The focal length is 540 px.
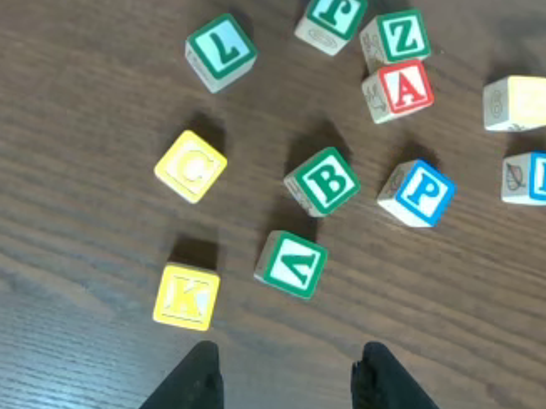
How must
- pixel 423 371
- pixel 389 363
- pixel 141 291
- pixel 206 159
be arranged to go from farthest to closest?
pixel 423 371, pixel 141 291, pixel 206 159, pixel 389 363

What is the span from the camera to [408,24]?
323mm

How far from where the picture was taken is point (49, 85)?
0.31m

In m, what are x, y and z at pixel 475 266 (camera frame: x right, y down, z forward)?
(0.134, 0.041, 0.358)

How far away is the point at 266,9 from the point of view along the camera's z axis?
1.112ft

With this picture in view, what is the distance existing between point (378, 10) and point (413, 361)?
229mm

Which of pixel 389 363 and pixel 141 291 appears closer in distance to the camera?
pixel 389 363

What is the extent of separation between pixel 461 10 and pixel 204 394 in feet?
1.17

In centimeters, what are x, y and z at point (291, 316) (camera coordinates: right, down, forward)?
(1.2, 6.8, 33.5)

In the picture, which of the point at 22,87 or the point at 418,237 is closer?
the point at 22,87

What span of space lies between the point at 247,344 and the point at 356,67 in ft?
0.61

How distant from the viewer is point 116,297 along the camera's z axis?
1.037ft

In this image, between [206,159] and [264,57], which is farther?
[264,57]

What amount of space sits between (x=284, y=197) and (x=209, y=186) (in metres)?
0.06

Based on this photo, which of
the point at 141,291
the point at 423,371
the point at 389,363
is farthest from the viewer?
the point at 423,371

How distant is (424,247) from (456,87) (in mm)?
111

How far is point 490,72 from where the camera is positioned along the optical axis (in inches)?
14.40

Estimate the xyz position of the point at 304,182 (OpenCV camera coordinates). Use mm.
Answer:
(18, -13, 309)

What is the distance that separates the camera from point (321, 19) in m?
0.31

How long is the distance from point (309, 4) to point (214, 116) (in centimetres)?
8.7

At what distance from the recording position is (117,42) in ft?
1.05

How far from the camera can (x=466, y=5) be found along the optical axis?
365 mm

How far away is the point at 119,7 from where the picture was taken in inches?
12.69
